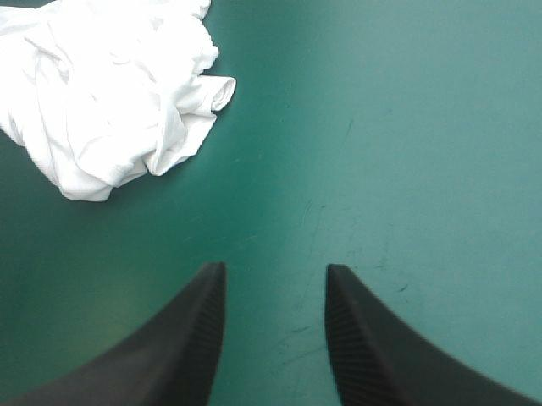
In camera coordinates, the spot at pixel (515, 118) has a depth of 34.9 centimetres.
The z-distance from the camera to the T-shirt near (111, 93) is 38.2 centimetres.
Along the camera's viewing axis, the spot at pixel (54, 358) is 36.7 centimetres out.
